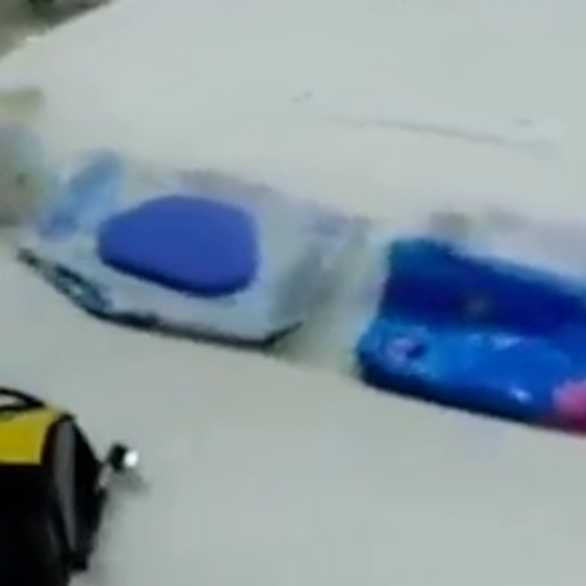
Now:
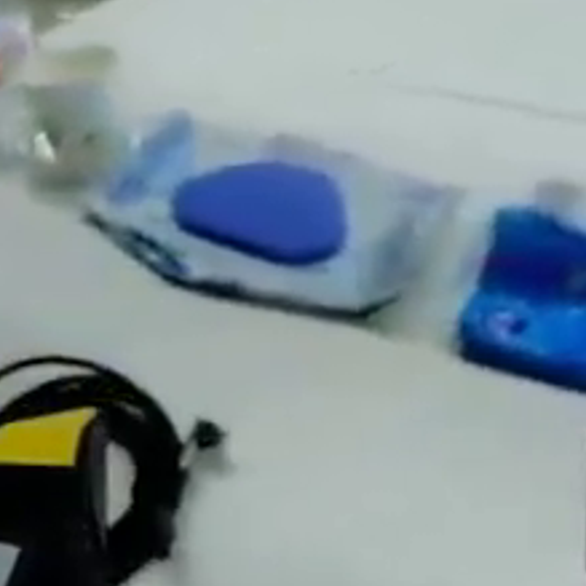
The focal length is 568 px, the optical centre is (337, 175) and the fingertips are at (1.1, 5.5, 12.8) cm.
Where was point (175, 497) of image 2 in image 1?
[95, 515]
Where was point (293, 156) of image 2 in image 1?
[211, 191]
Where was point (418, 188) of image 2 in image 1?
[328, 220]
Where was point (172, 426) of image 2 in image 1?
[92, 451]
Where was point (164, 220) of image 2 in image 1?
[89, 256]
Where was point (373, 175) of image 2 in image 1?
[285, 208]
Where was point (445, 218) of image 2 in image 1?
[353, 248]
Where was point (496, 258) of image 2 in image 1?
[392, 287]
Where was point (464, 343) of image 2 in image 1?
[364, 369]
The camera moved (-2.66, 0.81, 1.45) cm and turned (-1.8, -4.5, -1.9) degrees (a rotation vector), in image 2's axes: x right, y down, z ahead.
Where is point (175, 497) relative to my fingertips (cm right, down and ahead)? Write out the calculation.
In image 1: (95, 515)
Lens distortion: too large to triangulate
Estimated depth ≈ 18.2 cm
Right of the camera ≈ -6.1 cm
Down from the camera ≈ 12.1 cm
Offset = (right, down, depth) − fingertips = (-6.1, 12.1, 18.2) − (1.1, 5.5, 12.8) = (-7.2, 6.6, 5.4) cm
Would closing now pinch that exact spot? no
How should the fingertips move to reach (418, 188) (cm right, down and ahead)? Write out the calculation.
In image 1: (328, 220)
Lens distortion: small
With the camera's turn undone = (328, 220) rotated by (1.8, 4.5, 1.9) degrees = (371, 203)
Parallax in x = 371 − 418 = -47 px
Pixels from centre = 371 − 337 = 34 px
Depth = (focal length × move right − pixels from centre × move ahead) / parallax = (568 × (-2.66) − 34 × 1.45) / (-47) = (-1510.88 − 49.3) / (-47) = -1560.18 / (-47) = 33.2 cm
Right of the camera = (x − centre x) × depth / focal length = (418 − 337) × 33.2 / 568 = 4.7 cm
Down from the camera = (y − centre y) × depth / focal length = (188 − 175) × 33.2 / 568 = 0.8 cm
Offset = (right, down, depth) − fingertips = (4.7, 0.8, 33.2) − (1.1, 5.5, 12.8) = (3.6, -4.7, 20.4) cm
Would closing now pinch that exact spot? no
